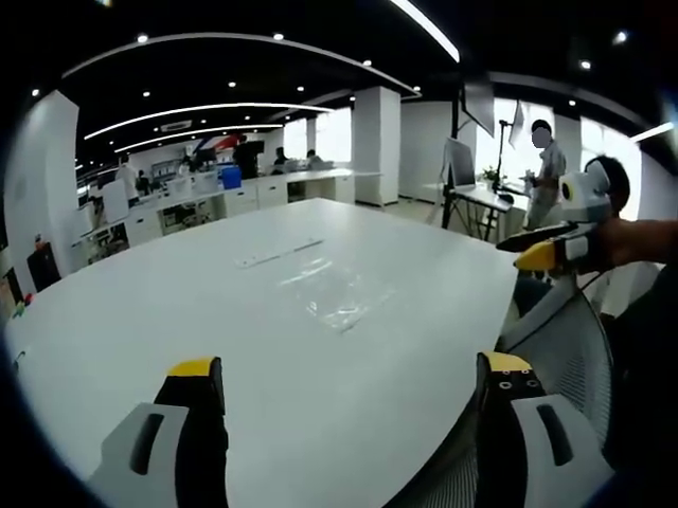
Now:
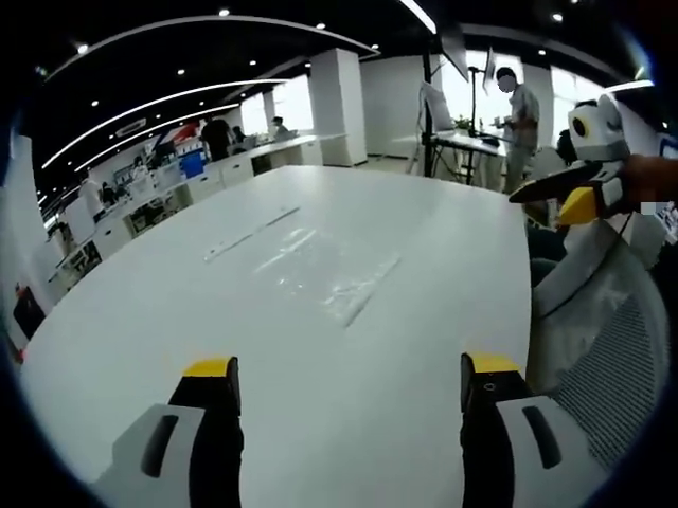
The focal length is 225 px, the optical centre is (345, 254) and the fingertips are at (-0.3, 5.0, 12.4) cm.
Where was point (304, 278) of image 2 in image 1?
[315, 298]
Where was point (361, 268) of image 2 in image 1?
[365, 295]
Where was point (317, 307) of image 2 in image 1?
[319, 320]
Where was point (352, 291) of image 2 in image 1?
[351, 311]
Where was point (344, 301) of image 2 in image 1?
[342, 317]
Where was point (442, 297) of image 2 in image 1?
[421, 327]
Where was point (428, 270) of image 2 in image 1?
[417, 305]
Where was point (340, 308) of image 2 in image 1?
[337, 322]
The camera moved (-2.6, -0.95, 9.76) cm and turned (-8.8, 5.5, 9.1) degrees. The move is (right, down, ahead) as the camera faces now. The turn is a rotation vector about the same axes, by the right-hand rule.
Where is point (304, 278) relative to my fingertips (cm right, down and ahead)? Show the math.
Same point in image 1: (315, 298)
Lens distortion: small
With the camera's turn undone = (315, 298) rotated by (8.8, -5.5, -9.1) degrees = (298, 269)
Shift in y = 269 − 278 = -9 px, too small to triangulate
Depth ≈ 35.9 cm
Right of the camera = (x − centre x) × depth / focal length = (304 − 345) × 35.9 / 225 = -6.5 cm
Down from the camera = (y − centre y) × depth / focal length = (278 − 254) × 35.9 / 225 = 3.8 cm
From the fingertips = (right, down, depth) − fingertips = (-6.5, 3.8, 35.9) − (-0.3, 5.0, 12.4) = (-6.2, -1.2, 23.5) cm
Between the fingers? no
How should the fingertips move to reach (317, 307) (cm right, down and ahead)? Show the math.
Same point in image 1: (319, 320)
Lens distortion: small
With the camera's turn undone = (319, 320) rotated by (8.8, -5.5, -9.1) degrees = (306, 289)
Shift in y = 289 − 307 = -18 px
Pixels from centre = 289 − 254 = 35 px
Depth = (focal length × move down − pixels from centre × move ahead) / shift = (225 × (-0.95) − 35 × 9.76) / (-18) = (-213.75 − 341.6) / (-18) = -555.35 / (-18) = 30.9 cm
Right of the camera ≈ -4.0 cm
Down from the camera ≈ 7.4 cm
From the fingertips = (right, down, depth) − fingertips = (-4.0, 7.4, 30.9) − (-0.3, 5.0, 12.4) = (-3.7, 2.4, 18.5) cm
Between the fingers? no
